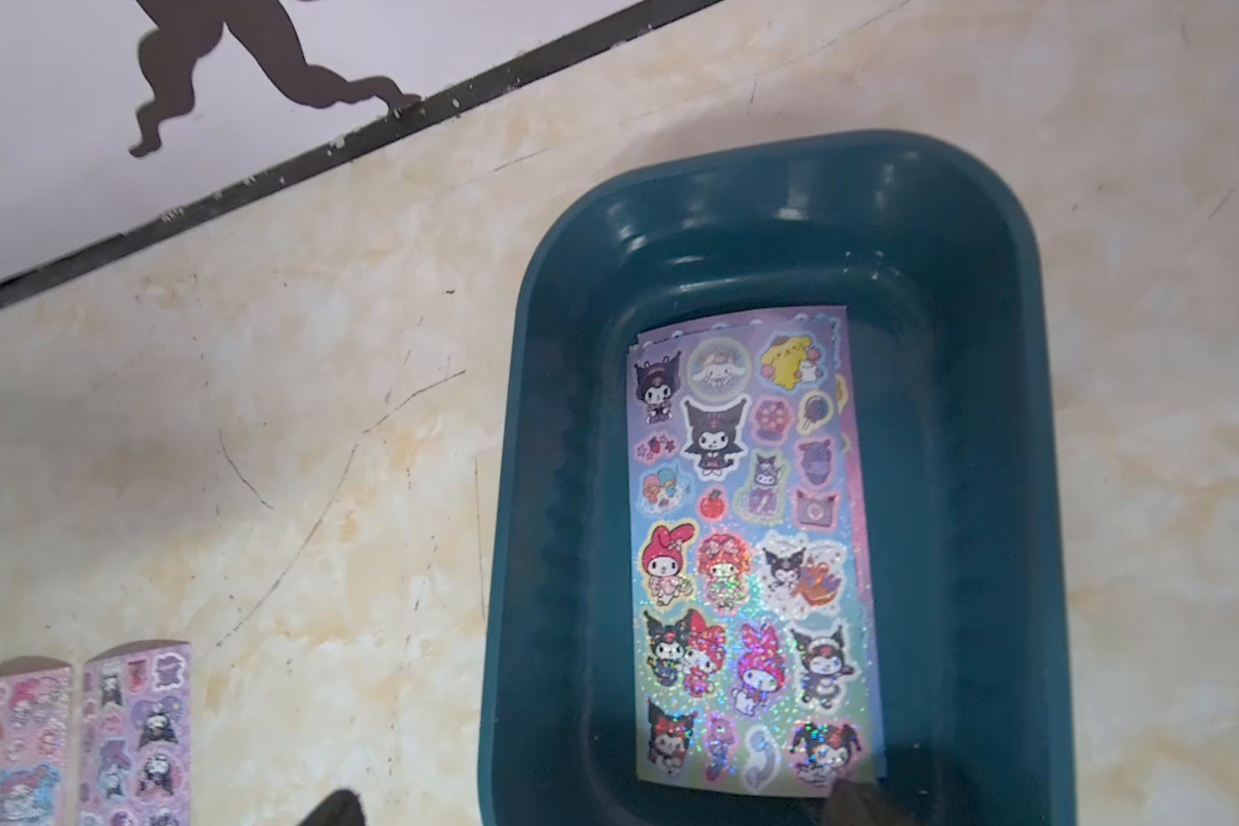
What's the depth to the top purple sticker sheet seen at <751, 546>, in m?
Approximately 0.230 m.
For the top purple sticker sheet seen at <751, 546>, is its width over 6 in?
No.
